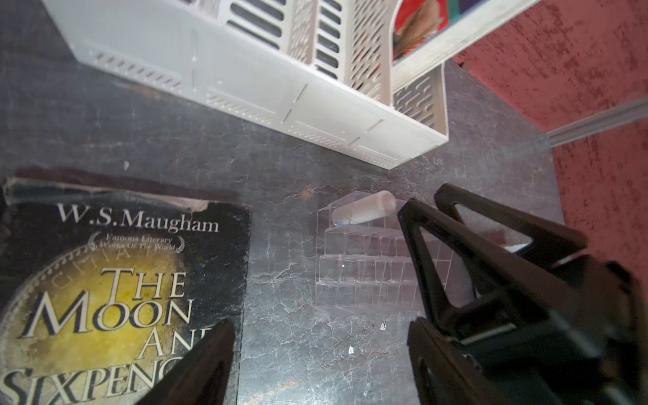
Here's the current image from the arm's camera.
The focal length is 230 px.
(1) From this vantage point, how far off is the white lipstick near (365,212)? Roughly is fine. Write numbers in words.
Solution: eighteen centimetres
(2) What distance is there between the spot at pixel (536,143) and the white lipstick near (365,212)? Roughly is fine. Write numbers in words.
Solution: sixty-eight centimetres
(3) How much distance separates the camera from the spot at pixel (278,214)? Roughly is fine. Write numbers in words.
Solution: twenty-three centimetres
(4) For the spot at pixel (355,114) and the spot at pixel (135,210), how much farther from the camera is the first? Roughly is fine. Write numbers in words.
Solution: five centimetres
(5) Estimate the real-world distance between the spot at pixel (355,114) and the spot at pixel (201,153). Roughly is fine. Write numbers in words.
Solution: fourteen centimetres
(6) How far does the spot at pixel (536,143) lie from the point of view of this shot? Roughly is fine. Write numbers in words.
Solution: fifty-nine centimetres
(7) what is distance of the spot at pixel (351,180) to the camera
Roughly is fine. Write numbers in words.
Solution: twenty-eight centimetres
